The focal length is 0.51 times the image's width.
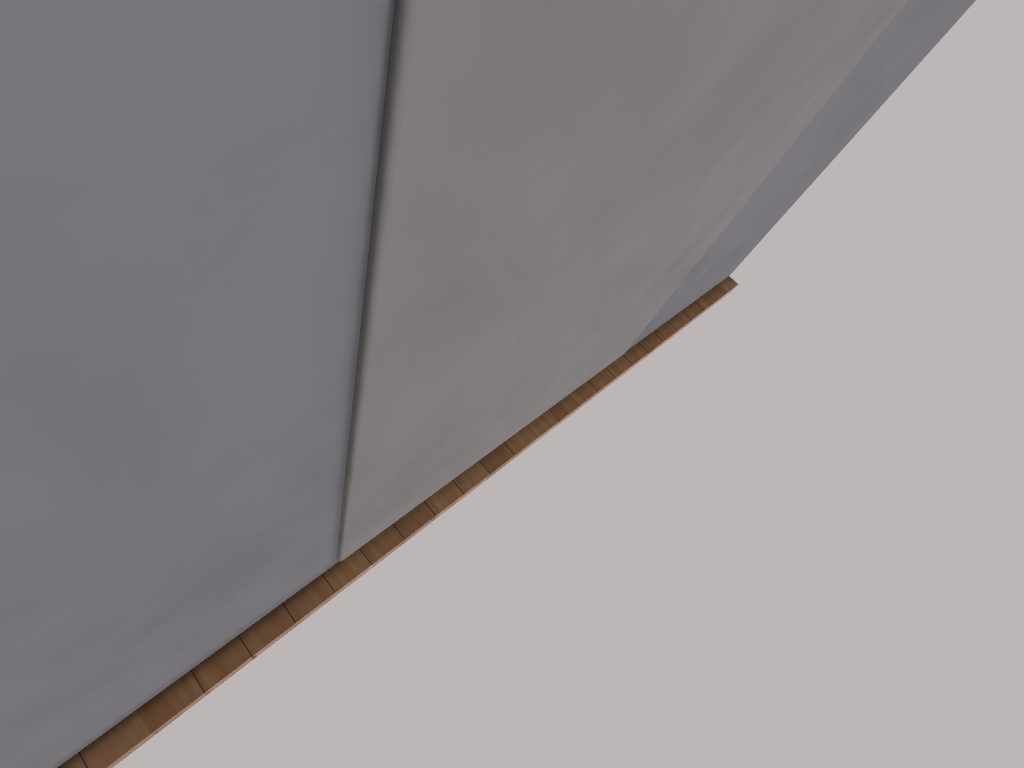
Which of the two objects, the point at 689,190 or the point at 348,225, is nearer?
the point at 348,225

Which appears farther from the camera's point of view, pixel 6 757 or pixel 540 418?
pixel 540 418

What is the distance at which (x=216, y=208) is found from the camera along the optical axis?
0.355 m

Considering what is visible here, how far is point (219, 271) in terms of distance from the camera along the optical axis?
39.7 centimetres

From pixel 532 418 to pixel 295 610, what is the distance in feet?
2.767

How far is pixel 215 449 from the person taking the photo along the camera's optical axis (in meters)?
0.580

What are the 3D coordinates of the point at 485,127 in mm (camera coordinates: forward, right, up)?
(459, -23, 218)

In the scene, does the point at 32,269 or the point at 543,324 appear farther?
the point at 543,324

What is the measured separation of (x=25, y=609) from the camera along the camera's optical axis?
560 mm

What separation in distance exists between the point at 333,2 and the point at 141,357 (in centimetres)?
28.4

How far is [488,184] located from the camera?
0.528m

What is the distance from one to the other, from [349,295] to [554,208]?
0.285m

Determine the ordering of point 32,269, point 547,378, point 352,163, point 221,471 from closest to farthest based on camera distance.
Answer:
1. point 32,269
2. point 352,163
3. point 221,471
4. point 547,378

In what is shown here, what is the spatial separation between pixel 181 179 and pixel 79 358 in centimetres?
15.1

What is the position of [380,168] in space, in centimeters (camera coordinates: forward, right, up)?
(42.6, -10.4, 17.0)

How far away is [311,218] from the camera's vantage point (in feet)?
1.381

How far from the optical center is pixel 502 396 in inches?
48.17

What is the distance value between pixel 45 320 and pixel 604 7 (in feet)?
1.538

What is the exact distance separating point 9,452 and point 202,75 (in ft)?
1.012

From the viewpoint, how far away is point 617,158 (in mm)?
688

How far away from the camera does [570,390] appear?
5.978 feet

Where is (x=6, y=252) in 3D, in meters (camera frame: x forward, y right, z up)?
(0.287, -0.268, 0.070)

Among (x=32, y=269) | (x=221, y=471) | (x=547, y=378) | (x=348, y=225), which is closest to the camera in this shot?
(x=32, y=269)
